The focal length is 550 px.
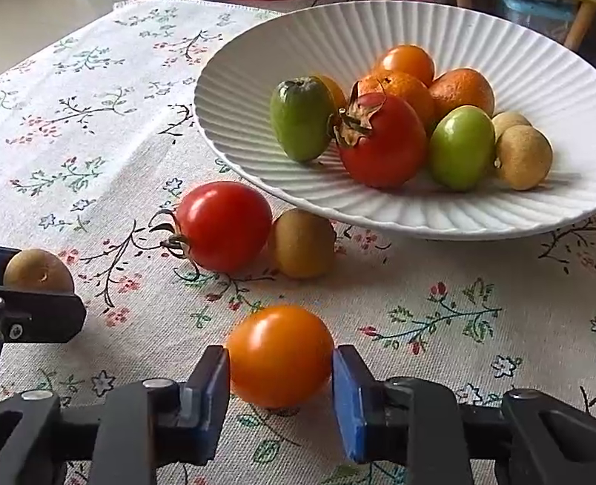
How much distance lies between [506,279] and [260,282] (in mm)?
98

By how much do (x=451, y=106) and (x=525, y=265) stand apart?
85mm

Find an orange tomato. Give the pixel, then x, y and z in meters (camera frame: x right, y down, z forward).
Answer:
(280, 356), at (-0.004, 0.029, 0.139)

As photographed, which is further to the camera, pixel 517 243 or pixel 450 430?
pixel 517 243

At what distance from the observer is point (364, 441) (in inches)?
3.73

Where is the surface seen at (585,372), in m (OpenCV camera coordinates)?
(0.107, 0.048, 0.180)

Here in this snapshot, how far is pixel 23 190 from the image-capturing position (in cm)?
26.2

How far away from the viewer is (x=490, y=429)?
86 millimetres

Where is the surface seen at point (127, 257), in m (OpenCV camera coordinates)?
(-0.072, 0.007, 0.228)

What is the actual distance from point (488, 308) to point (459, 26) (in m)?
0.189

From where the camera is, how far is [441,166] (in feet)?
0.711

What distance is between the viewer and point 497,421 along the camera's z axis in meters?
0.087

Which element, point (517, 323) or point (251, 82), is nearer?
point (517, 323)

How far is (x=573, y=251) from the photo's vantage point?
22.3 centimetres

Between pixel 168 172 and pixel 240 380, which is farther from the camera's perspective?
pixel 168 172

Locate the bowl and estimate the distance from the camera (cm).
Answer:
[565, 74], 26.5 cm

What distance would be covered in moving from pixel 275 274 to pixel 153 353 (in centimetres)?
5.8

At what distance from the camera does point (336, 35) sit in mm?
308

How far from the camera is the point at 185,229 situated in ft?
0.678
